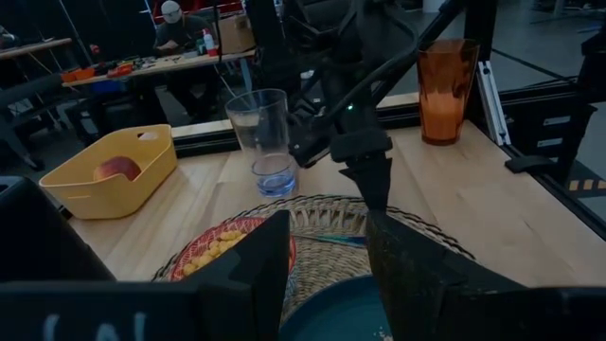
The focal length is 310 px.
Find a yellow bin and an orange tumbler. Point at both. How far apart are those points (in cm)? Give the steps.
Yellow bin: pixel (108, 198), depth ≈ 45.4 cm
Orange tumbler: pixel (447, 62), depth ≈ 45.9 cm
Difference in the image plane ≈ 54.8 cm
Depth difference = 45.9 − 45.4 = 0.5 cm
Straight-line distance = √(difference in the image plane² + depth difference²) = √(54.8² + 0.5²) = 54.8 cm
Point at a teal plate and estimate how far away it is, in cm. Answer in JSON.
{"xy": [339, 315], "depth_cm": 26.2}
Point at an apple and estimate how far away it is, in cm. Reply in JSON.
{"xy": [118, 165], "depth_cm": 49.8}
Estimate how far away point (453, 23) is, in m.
0.514
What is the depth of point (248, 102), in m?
0.450
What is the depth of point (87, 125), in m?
2.688
